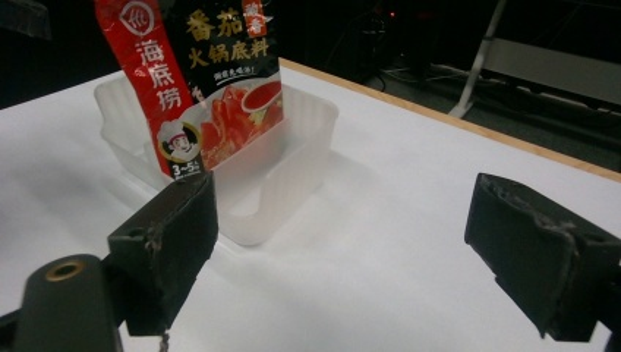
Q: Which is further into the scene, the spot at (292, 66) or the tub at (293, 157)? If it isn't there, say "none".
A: My answer is the spot at (292, 66).
